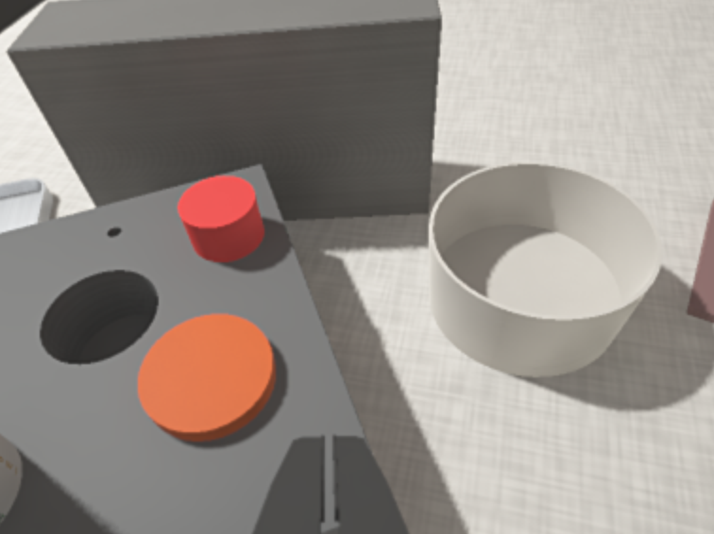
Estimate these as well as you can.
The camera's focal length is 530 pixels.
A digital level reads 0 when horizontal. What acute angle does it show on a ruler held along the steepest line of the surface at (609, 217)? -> 87 deg
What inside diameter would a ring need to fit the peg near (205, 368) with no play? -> 0.04m
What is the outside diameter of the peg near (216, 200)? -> 0.03m
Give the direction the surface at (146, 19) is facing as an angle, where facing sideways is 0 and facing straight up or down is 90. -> 90 deg
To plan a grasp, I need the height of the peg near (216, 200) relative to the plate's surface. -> 0.02m
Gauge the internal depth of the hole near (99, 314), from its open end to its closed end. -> 0.03m
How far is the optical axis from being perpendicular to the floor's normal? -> 48 deg
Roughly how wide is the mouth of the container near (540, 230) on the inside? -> 0.08m
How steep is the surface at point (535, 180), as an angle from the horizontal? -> 87 deg
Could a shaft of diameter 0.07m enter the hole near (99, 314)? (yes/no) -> no
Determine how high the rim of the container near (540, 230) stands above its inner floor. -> 0.03m
